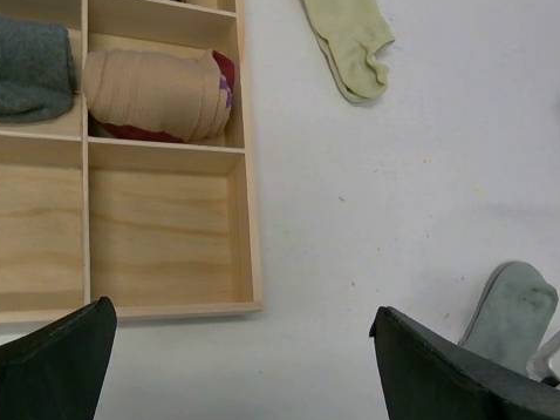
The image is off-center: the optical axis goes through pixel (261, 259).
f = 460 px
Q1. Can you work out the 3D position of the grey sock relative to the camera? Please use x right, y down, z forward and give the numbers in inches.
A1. 9.6, 2.1, 17.7

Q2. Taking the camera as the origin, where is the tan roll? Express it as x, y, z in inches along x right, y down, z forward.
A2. -2.7, -4.3, 11.9

